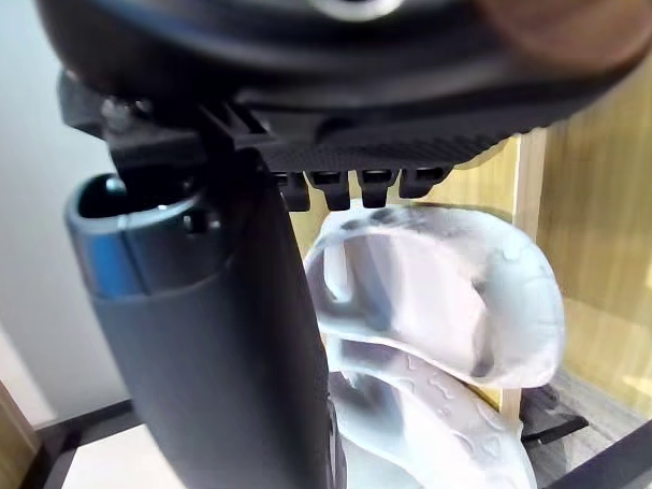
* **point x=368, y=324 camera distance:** 17 cm.
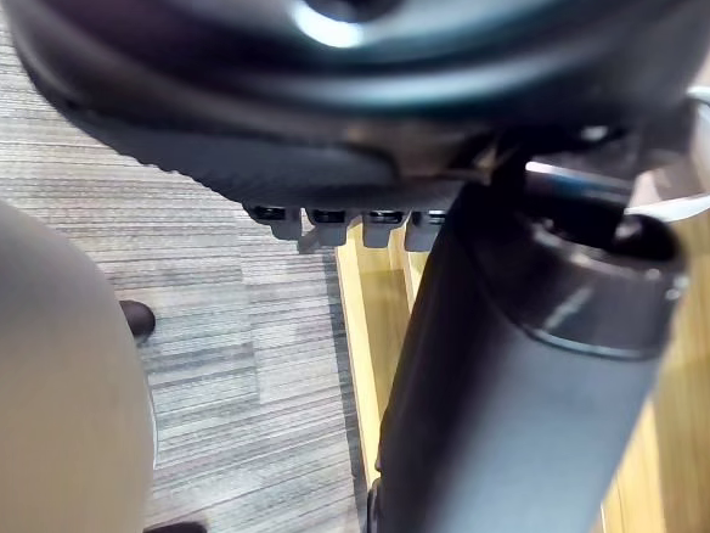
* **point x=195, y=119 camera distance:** 5 cm.
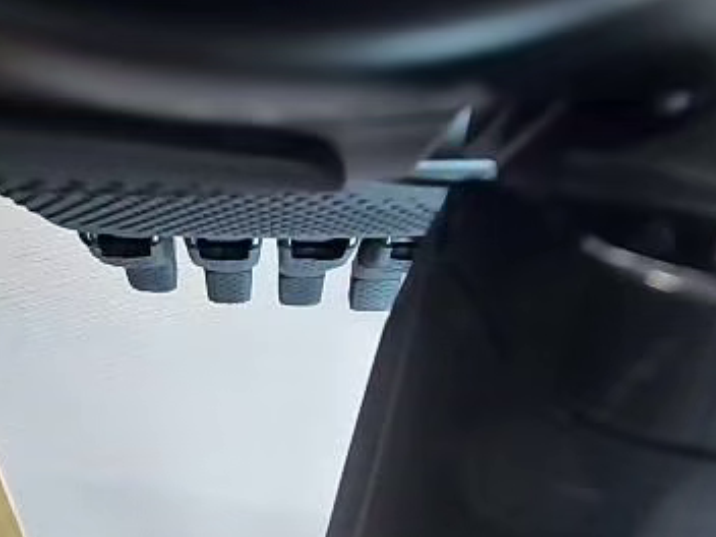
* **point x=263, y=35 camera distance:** 4 cm.
